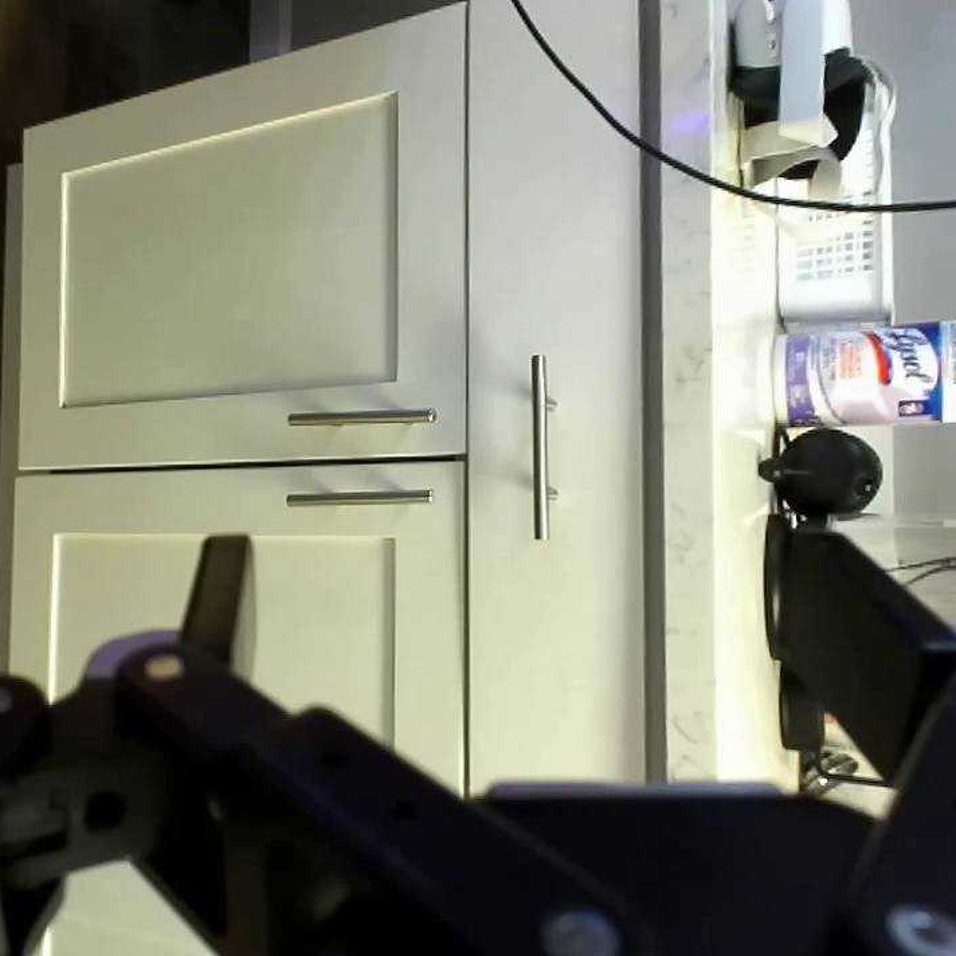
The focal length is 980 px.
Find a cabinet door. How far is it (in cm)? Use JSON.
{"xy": [235, 255], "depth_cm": 104.2}
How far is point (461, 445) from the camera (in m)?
0.888
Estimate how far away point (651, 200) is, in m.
0.810
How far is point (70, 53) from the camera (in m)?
1.454
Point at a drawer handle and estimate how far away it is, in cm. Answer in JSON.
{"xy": [541, 450], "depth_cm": 81.8}
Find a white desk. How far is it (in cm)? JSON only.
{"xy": [685, 471], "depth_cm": 77.5}
